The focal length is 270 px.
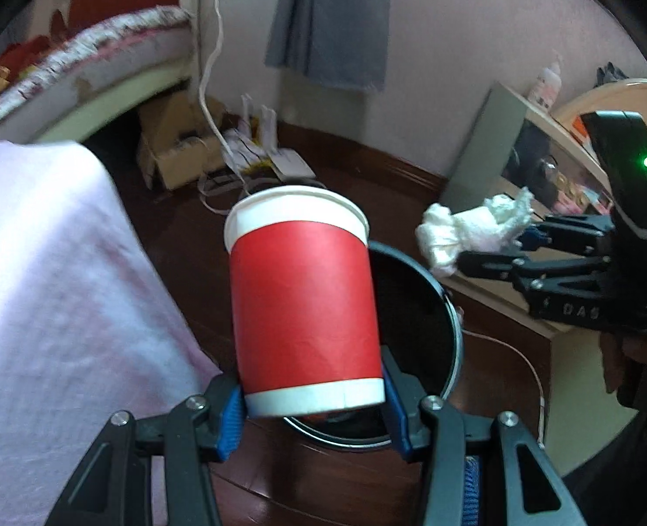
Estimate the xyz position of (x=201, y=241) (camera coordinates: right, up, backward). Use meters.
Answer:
(-0.295, 0.057, -0.602)

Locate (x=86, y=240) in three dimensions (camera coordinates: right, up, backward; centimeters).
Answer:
(-11.1, 1.3, -9.0)

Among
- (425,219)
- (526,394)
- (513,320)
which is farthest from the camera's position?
(513,320)

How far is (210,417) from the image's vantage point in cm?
6.9

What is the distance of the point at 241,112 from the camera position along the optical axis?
0.855 meters

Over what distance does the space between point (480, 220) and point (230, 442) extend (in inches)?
7.42

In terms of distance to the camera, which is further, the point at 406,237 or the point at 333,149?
the point at 333,149

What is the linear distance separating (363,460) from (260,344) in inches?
17.45

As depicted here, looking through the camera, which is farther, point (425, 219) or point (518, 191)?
point (518, 191)

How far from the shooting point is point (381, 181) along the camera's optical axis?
831 mm

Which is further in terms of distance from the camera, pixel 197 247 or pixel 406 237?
pixel 406 237

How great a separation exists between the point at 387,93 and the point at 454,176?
31.5cm

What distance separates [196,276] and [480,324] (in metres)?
0.688

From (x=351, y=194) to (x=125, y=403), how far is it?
0.734 m

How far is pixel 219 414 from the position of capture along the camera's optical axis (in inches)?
2.72

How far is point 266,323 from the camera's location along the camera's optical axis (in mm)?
86

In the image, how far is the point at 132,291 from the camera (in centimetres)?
13.4

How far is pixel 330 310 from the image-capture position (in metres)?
0.087

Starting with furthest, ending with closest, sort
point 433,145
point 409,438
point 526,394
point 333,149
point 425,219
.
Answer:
1. point 333,149
2. point 433,145
3. point 526,394
4. point 425,219
5. point 409,438

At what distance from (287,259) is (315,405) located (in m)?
0.049

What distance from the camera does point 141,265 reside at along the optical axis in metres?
0.135

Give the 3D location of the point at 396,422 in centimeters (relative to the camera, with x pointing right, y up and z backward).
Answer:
(2.5, -5.1, -7.4)

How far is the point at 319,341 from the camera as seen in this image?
0.267 ft
